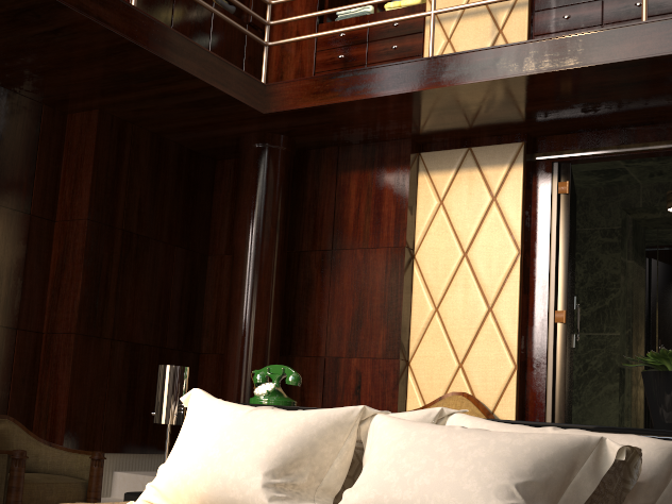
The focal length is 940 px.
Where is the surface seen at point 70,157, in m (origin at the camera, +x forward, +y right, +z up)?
(5.07, -1.45, 0.51)

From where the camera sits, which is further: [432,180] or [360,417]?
[432,180]

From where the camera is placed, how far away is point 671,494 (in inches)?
80.1

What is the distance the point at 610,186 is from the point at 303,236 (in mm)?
2218

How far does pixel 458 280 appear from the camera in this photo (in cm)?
505

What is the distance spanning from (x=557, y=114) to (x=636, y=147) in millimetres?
441

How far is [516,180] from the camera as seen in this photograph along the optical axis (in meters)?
5.00

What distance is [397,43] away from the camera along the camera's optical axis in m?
5.59

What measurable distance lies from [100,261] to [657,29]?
292cm

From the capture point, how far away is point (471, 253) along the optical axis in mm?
5044

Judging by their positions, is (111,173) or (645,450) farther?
(111,173)

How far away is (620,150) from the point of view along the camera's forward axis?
192 inches

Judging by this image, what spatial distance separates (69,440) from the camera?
4740 millimetres

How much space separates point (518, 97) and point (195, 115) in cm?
170

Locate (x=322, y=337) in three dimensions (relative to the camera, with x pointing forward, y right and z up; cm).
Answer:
(529, -8, -48)

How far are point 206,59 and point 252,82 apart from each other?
1.28 feet

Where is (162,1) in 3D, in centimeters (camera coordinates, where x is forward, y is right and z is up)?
(523, -97, 140)

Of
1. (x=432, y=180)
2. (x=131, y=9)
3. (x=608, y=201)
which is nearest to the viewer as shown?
(x=131, y=9)

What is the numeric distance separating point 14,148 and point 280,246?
1516 millimetres

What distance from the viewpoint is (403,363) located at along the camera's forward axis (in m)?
5.06

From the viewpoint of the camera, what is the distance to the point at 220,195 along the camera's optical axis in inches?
230

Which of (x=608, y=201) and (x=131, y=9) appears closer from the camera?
(x=131, y=9)

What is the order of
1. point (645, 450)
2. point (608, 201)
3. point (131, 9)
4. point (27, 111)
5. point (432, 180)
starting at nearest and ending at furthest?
point (645, 450) → point (131, 9) → point (27, 111) → point (432, 180) → point (608, 201)
